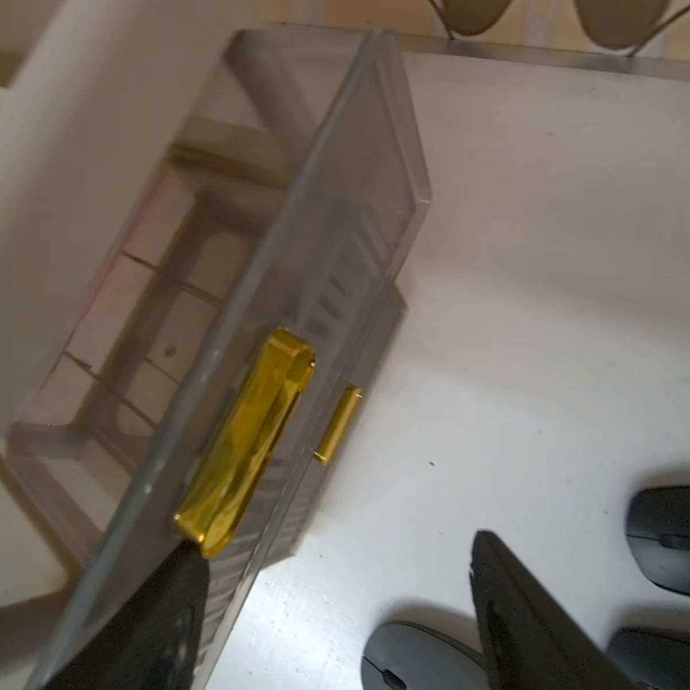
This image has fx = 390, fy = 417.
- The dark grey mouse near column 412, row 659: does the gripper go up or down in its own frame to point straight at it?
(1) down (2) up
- 1
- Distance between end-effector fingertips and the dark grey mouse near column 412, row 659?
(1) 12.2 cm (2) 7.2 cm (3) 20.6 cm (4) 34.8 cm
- 3
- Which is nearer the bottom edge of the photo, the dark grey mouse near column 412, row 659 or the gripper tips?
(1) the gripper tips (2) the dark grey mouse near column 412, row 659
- 2
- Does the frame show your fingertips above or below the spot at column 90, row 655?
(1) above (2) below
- 1
